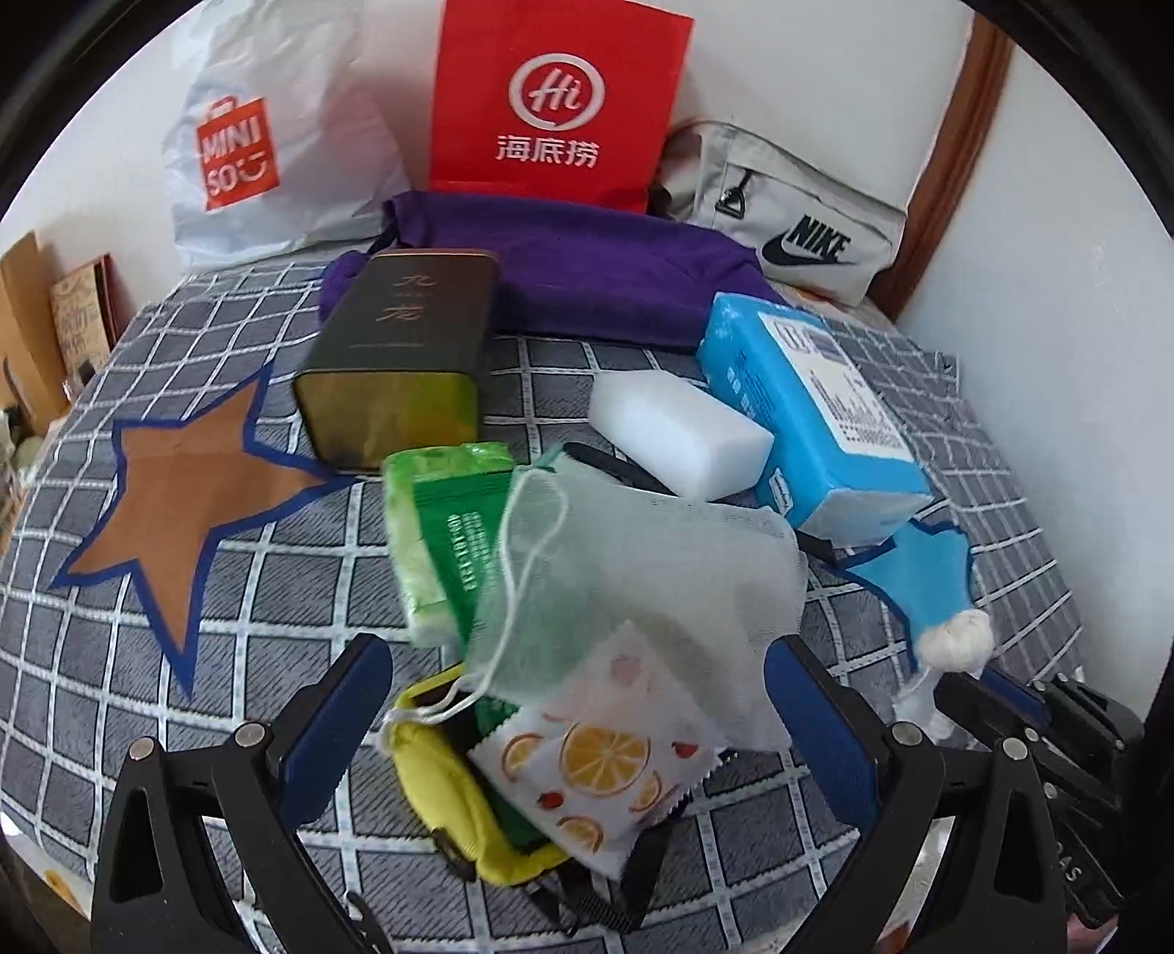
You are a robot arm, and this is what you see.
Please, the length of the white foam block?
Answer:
9.1 cm
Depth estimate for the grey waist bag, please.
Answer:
39.4 cm
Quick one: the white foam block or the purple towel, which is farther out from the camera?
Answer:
the purple towel
